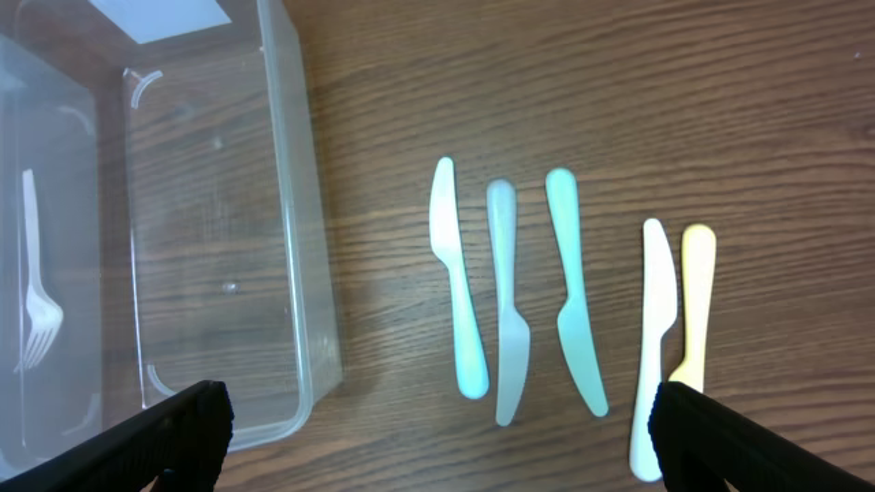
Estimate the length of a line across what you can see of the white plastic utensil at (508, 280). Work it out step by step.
Actual size ≈ 16.7 cm
Edges: (504, 180), (515, 412)
Size in pixels = √((515 - 504)² + (412 - 180)²) = 232 px
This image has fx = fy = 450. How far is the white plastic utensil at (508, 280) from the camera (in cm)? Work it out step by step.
Depth = focal length × actual size / size in pixels = 450 × 16.7 / 232 = 32.4 cm
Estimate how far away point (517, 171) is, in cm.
33.5
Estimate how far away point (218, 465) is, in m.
0.09
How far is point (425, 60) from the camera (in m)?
0.36
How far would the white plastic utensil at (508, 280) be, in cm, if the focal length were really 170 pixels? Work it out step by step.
Depth = focal length × actual size / size in pixels = 170 × 16.7 / 232 = 12.2 cm
